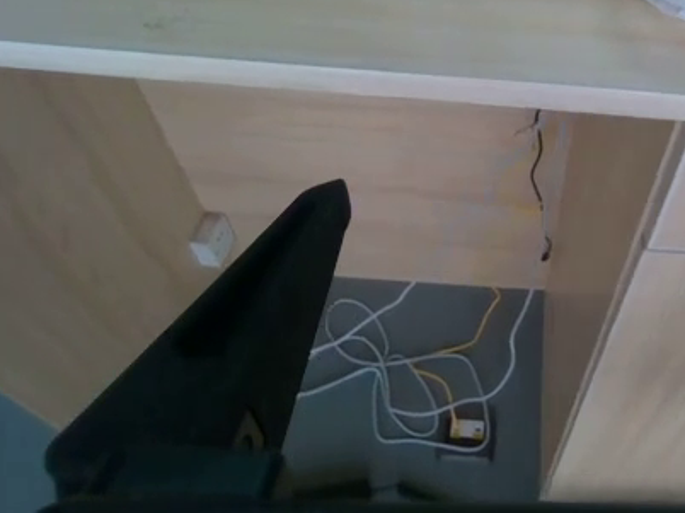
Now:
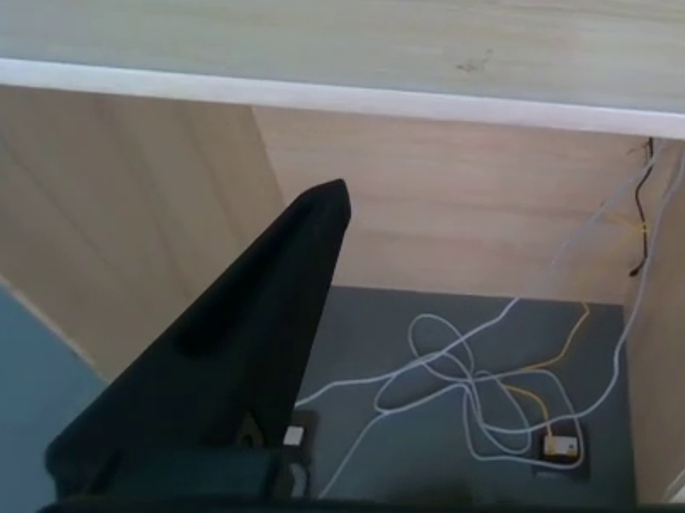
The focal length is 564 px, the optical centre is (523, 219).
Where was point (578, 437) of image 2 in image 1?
[485, 420]
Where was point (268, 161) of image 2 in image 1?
[159, 142]
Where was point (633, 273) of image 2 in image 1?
[544, 257]
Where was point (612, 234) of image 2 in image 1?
[516, 217]
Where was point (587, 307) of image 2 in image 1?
[498, 292]
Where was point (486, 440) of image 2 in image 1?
[392, 423]
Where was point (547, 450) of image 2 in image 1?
[453, 433]
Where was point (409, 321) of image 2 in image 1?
[327, 305]
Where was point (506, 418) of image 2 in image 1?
[414, 401]
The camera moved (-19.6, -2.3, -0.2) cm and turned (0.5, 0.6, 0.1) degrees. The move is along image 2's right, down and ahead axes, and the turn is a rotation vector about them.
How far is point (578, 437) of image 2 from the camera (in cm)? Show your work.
Same point in image 1: (485, 420)
Lens distortion: small
With the camera's turn undone = (485, 420) rotated by (-0.5, -0.6, -0.1) degrees = (479, 426)
Disparity in x = 479 - 578 = -99 px
Pixels from centre = 479 - 523 = -44 px
Depth = (focal length × move right - pixels from centre × move ahead) / disparity = (564 × (-19.6) - (-44) × (-0.2)) / (-99) = (-11054.4 - 8.8) / (-99) = -11063.2 / (-99) = 111.7 cm
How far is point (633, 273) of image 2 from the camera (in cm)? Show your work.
Same point in image 1: (544, 257)
Lens distortion: small
With the camera's turn undone = (544, 257) rotated by (-0.5, -0.6, -0.1) degrees = (538, 262)
Disparity in x = 538 - 633 = -95 px
Pixels from centre = 538 - 523 = 15 px
Depth = (focal length × move right - pixels from centre × move ahead) / disparity = (564 × (-19.6) - 15 × (-0.2)) / (-95) = (-11054.4 - (-3)) / (-95) = -11051.4 / (-95) = 116.3 cm
